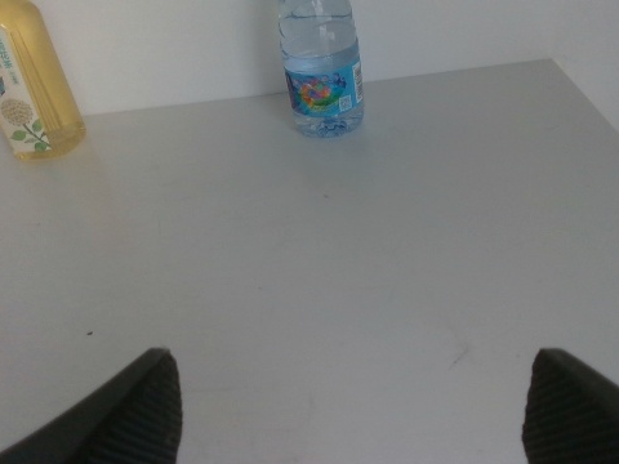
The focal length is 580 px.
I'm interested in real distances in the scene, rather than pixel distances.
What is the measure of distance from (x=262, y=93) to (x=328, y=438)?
43.2 cm

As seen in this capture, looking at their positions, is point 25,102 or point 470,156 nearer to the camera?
point 470,156

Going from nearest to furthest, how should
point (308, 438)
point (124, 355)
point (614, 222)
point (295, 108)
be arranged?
point (308, 438) → point (124, 355) → point (614, 222) → point (295, 108)

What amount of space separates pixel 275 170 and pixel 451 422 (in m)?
0.270

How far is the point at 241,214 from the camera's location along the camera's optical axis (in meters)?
0.435

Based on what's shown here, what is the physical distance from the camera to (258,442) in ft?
0.898

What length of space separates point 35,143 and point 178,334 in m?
0.316

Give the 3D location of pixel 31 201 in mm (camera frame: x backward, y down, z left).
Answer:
(-495, -25, 232)

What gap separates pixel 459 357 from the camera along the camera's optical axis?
0.974ft

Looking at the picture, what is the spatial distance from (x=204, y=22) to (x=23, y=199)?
23.8cm

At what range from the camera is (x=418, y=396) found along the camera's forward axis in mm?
282

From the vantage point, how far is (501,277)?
341mm

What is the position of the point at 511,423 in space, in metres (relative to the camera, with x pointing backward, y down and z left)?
(-0.263, 0.087, -0.091)

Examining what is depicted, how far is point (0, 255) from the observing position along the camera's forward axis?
43.4 centimetres

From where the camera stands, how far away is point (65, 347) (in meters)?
0.345

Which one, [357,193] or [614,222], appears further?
[357,193]

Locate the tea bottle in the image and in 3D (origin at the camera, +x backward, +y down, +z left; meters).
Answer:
(16, 83), at (-0.524, -0.131, 0.258)

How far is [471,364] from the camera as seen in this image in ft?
0.961
